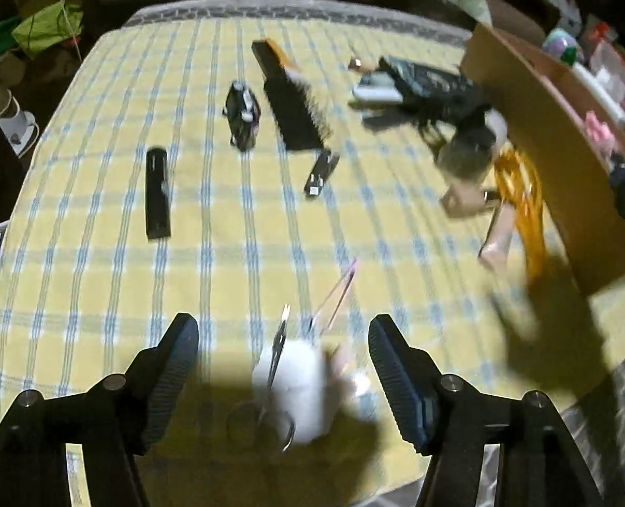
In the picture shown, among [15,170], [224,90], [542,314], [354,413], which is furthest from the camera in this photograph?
[15,170]

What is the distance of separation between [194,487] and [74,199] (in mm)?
211

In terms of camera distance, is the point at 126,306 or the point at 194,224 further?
the point at 194,224

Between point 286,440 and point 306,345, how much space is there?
5.5 cm

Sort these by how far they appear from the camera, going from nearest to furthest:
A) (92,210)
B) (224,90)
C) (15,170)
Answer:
(92,210)
(224,90)
(15,170)

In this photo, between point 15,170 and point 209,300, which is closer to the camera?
point 209,300

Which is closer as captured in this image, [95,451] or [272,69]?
[95,451]

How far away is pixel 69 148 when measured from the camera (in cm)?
20.8

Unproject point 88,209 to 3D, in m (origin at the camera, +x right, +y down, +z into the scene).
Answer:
(-0.161, -0.031, 0.188)

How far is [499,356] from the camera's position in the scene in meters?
0.19

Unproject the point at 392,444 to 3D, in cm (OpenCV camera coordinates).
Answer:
(4.7, 10.8, 15.5)

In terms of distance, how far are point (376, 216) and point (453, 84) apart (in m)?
0.22

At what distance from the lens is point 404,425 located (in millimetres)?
77

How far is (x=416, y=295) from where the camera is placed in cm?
20.2

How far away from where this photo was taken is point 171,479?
12.6 cm

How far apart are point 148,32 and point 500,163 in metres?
0.46

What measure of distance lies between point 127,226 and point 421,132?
0.27m

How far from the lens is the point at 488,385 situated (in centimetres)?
17.9

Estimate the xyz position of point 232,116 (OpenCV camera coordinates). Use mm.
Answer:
(-63, -110, 235)

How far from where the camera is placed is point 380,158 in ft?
0.83

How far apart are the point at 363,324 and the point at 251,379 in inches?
2.86

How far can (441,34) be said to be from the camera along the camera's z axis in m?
0.46

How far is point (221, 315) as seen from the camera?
0.575 ft
